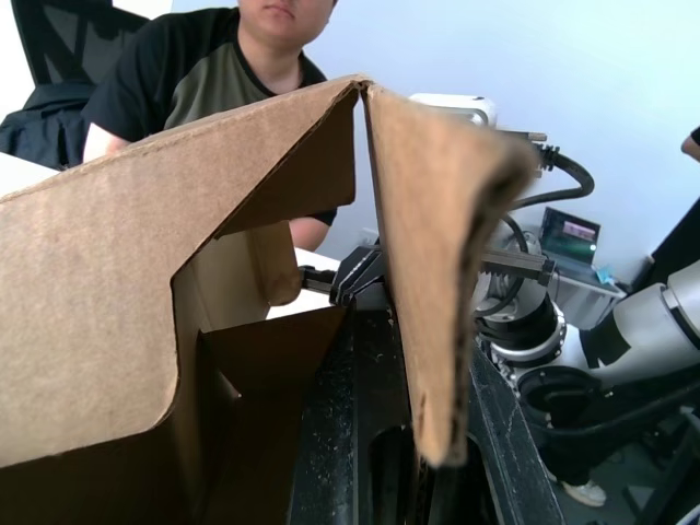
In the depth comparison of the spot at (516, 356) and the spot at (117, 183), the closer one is the spot at (117, 183).
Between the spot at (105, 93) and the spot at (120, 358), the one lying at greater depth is the spot at (105, 93).
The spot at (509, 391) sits 6.8 cm from the camera.
